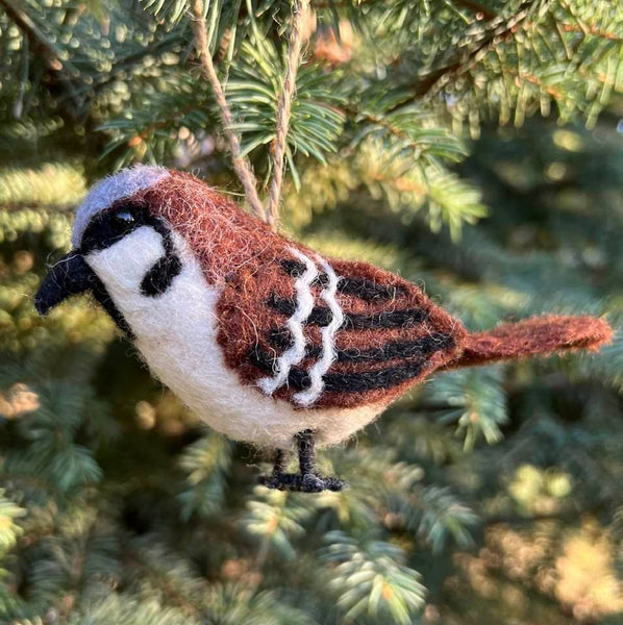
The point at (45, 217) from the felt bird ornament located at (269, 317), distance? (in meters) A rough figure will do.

0.08 m

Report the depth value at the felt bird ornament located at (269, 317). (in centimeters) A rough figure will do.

20 cm

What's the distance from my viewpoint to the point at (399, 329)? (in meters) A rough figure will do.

0.21 m

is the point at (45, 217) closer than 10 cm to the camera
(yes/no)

no

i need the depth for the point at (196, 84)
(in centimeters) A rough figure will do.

24 cm

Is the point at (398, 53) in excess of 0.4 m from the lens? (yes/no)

no

